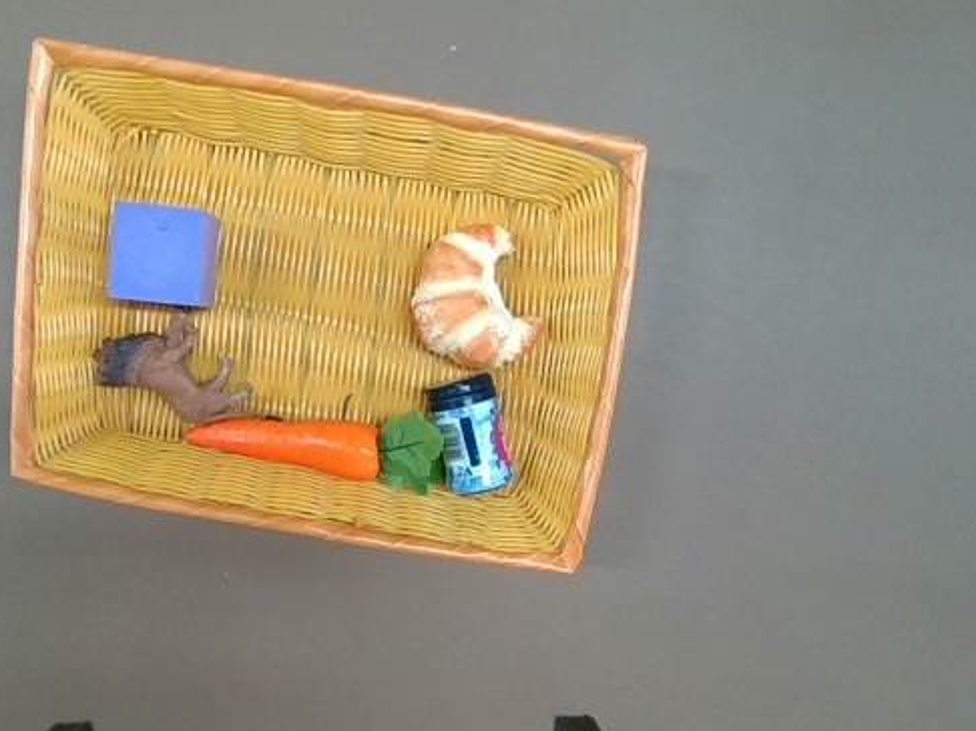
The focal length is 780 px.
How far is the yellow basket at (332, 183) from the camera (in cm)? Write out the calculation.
True span ≈ 39.9 cm
Edge pixels: (19, 261), (622, 359)
Span in the image = √((622 - 19)² + (359 - 261)²) = 611 px
Distance = focal length × true span / span in the image = 780 × 39.9 / 611 = 50.9 cm
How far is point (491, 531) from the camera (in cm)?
56.0
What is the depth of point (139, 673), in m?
0.606
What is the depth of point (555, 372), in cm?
56.5
